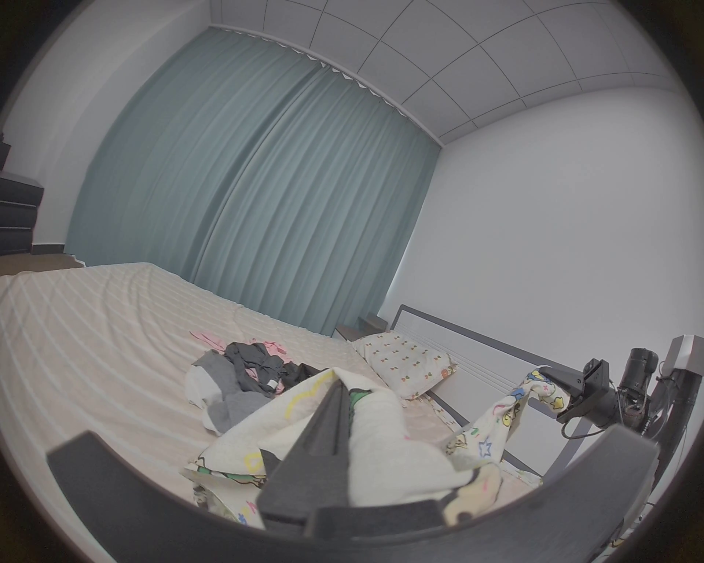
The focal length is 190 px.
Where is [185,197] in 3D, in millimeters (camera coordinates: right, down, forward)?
(-1303, -662, 1119)

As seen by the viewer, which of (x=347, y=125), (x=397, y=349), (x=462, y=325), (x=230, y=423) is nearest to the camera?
(x=230, y=423)

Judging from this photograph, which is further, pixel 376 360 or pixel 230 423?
pixel 376 360

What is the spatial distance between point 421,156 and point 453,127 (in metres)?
0.533

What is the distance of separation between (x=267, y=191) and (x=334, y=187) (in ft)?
1.900

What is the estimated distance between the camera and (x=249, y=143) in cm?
123.6

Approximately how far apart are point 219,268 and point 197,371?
116.0cm

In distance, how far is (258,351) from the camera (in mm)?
614

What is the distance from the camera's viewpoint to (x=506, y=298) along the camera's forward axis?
84.0 centimetres

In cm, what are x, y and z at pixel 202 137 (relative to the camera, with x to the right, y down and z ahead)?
(-122.5, -118.8, 107.0)

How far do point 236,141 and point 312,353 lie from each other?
1.714m

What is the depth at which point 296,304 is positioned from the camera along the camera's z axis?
1.591 metres

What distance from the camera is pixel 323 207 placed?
1.566 meters

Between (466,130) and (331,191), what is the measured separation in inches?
68.21

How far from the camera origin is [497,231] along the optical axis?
1.031m

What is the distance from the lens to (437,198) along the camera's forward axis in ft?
5.729

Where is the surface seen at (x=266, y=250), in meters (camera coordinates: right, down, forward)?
(-0.676, -0.246, 1.441)

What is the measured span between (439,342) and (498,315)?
0.403 meters

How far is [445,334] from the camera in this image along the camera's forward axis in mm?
1094

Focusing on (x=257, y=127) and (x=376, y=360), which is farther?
(x=257, y=127)

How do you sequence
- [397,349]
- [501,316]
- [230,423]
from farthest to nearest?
[397,349] → [501,316] → [230,423]

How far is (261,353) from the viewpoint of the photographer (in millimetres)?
610

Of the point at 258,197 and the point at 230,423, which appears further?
the point at 258,197
